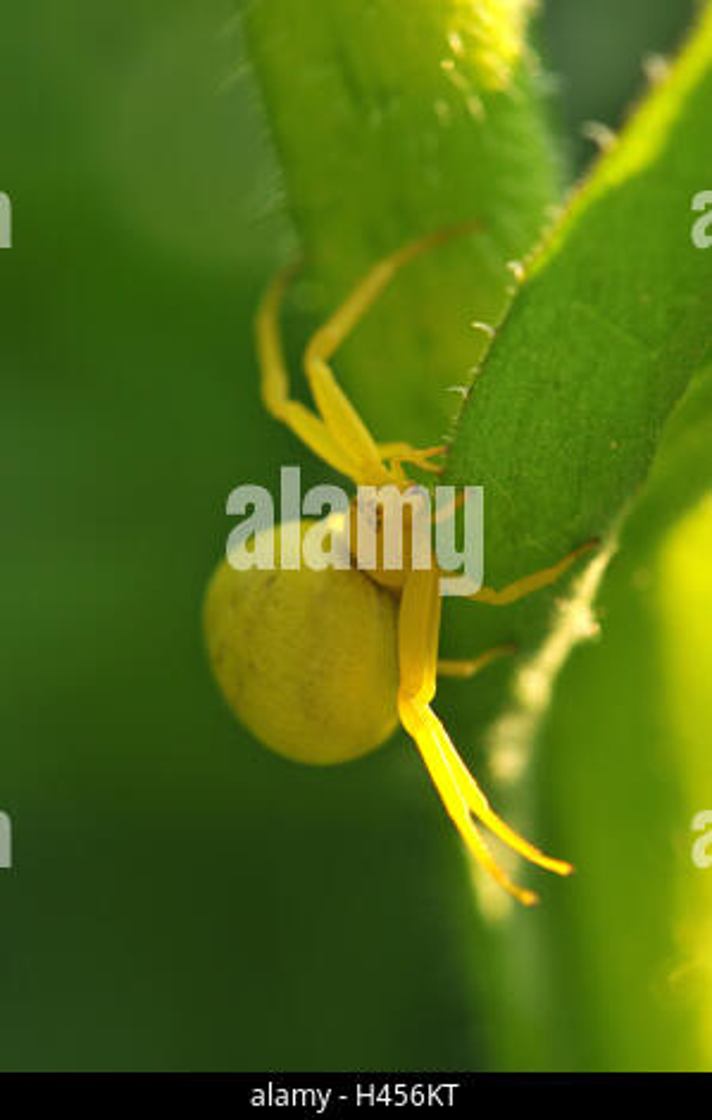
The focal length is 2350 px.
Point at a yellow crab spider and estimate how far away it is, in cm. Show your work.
Position in the image: (353, 616)
Edges: (282, 272), (515, 897)
Size in pixels = sqrt((515 - 282)^2 + (897 - 272)^2) = 667 px
Real size: about 2.2 cm
Depth = focal length * real size / size in pixels = 2350 * 2.2 / 667 = 7.8 cm
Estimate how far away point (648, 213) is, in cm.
5.7
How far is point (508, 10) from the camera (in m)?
0.067
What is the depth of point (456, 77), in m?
0.066
